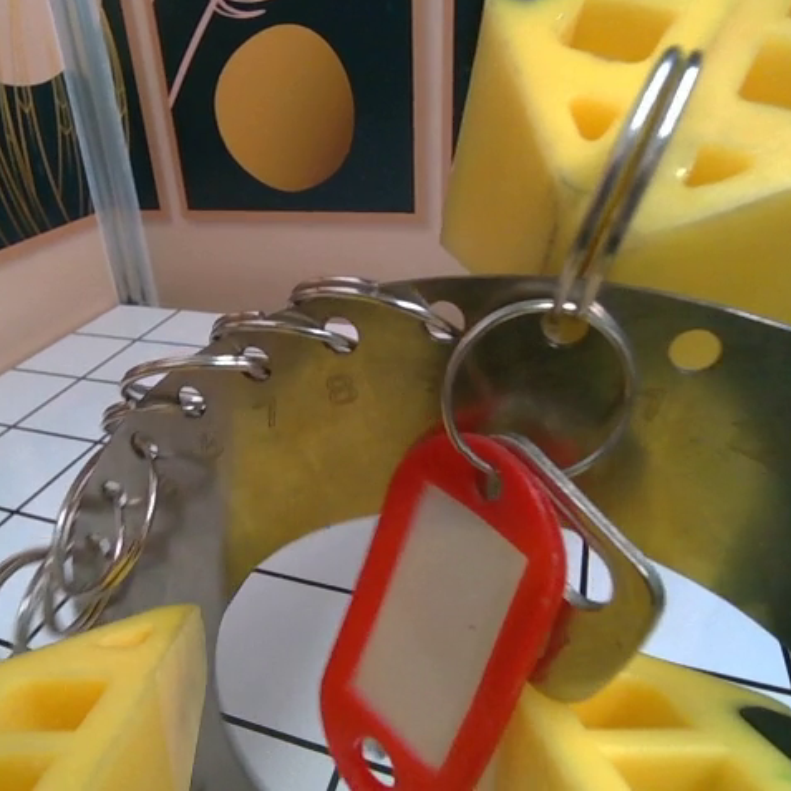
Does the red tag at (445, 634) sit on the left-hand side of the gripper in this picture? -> nope
